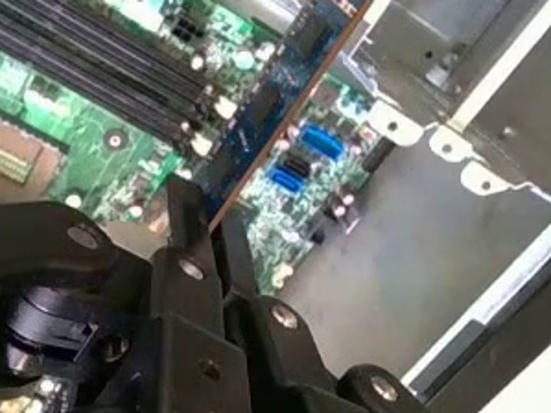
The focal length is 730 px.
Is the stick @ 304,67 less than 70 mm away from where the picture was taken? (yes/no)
No
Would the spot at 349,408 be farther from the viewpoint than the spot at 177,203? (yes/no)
No
